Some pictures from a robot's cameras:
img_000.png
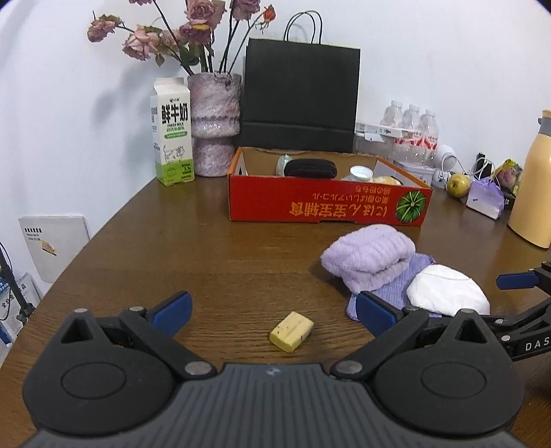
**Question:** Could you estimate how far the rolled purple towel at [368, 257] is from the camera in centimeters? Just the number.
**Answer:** 21.6

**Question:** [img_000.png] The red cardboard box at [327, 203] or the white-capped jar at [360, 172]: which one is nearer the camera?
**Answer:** red cardboard box

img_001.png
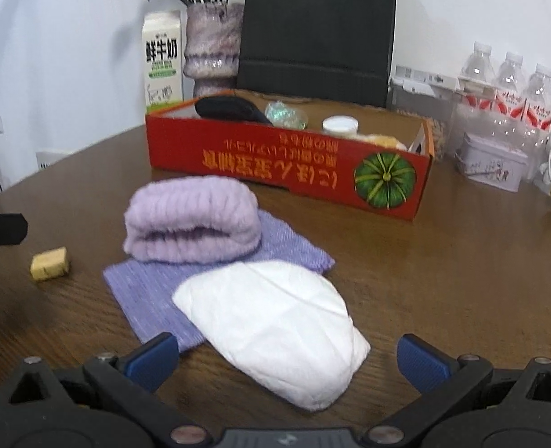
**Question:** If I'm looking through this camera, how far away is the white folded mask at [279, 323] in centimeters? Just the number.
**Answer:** 17.2

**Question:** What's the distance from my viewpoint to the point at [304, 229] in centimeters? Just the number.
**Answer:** 29.2

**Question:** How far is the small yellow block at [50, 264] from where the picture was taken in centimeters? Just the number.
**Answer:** 21.5

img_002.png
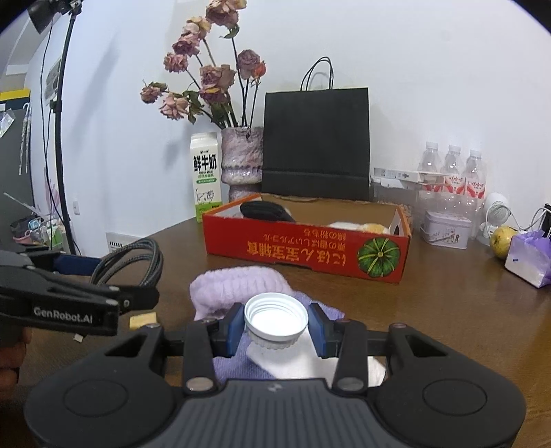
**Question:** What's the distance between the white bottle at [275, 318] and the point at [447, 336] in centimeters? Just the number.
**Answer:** 21.0

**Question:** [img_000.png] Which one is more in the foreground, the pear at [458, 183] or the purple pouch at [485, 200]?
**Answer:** purple pouch

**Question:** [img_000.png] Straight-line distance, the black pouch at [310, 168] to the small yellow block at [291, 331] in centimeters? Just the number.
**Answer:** 21.7

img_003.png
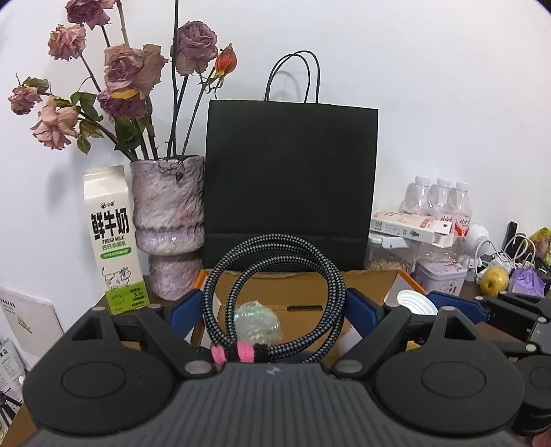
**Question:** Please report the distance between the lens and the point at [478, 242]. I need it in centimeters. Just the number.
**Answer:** 45.6

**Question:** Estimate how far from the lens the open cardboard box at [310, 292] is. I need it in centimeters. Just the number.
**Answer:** 40.1

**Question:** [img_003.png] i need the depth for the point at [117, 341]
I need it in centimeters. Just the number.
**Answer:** 6.6

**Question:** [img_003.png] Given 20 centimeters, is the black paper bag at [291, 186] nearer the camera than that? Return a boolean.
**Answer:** False

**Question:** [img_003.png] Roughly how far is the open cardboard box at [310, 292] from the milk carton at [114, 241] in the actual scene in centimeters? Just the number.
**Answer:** 31.6

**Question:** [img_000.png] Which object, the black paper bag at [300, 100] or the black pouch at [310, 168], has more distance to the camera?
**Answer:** black paper bag

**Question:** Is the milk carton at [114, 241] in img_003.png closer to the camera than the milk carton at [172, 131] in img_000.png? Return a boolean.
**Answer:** True

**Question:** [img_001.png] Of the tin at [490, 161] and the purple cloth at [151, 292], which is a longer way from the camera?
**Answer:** tin

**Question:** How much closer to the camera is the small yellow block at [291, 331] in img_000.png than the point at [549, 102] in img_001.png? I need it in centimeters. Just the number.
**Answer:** 22.5

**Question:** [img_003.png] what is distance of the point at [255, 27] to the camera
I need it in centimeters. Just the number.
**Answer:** 37.8

